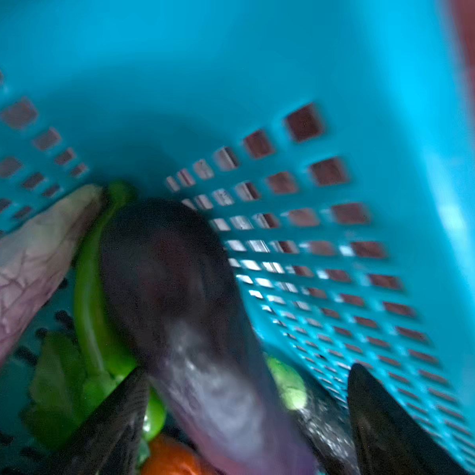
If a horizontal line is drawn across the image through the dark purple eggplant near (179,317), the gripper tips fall below it.
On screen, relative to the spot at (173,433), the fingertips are higher.
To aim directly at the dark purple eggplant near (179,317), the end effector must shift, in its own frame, up.
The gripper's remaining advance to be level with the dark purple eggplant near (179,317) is 8mm.
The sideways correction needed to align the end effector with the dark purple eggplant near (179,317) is 21mm left.
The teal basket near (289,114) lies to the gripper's right.
